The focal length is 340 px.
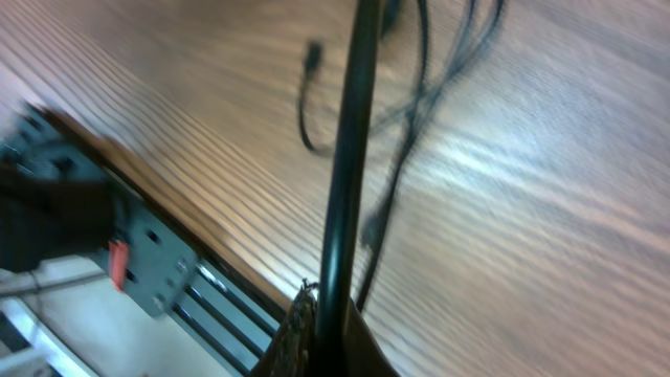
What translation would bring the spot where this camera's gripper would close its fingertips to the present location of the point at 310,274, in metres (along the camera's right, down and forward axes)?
(-0.017, 0.035, 0.175)

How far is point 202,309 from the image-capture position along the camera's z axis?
0.902 feet

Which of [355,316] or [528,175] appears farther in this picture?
[528,175]

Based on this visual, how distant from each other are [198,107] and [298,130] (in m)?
0.099

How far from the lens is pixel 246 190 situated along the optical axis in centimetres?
28.7

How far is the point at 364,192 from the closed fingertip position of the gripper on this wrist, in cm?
17.0

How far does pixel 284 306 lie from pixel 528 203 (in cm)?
19.8

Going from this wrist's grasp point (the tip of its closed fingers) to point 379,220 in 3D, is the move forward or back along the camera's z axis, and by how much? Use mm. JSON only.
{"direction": "forward", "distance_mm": 162}

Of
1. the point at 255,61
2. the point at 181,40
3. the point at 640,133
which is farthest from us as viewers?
the point at 181,40

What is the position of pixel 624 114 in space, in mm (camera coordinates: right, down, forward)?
(189, -47, 218)

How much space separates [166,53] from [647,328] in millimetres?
423

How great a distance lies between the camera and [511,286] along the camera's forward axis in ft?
0.762

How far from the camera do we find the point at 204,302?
0.916ft

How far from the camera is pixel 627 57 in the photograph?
218 mm

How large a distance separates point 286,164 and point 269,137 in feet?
0.090

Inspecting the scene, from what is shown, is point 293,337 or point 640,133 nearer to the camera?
point 293,337

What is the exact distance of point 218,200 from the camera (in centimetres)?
29.4

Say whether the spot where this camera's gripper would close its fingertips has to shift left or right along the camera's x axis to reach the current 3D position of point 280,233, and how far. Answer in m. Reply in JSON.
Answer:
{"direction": "left", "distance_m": 0.042}

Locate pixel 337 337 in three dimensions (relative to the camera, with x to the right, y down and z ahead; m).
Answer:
(0.001, 0.031, 0.070)

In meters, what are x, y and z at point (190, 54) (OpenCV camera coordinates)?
(-0.129, -0.119, 0.306)

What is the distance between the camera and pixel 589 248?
221mm

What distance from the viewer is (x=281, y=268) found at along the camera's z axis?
27.7 cm

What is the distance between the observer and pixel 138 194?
288 millimetres

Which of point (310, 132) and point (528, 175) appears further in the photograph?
point (310, 132)

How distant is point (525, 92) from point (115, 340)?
0.406 m

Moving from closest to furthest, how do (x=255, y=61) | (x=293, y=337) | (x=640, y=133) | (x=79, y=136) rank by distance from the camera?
(x=293, y=337) → (x=640, y=133) → (x=255, y=61) → (x=79, y=136)

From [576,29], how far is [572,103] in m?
0.049
